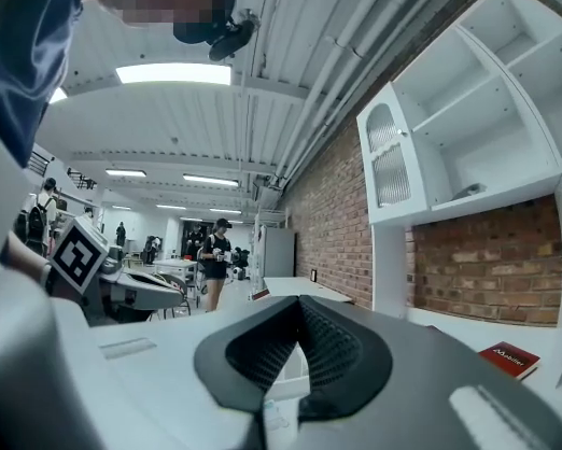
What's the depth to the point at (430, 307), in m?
0.555
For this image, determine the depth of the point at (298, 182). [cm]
277.3
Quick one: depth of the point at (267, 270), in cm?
245.9
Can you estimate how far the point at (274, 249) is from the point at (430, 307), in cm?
213.2
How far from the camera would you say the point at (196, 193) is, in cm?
432.5
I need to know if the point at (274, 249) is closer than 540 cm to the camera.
Yes.
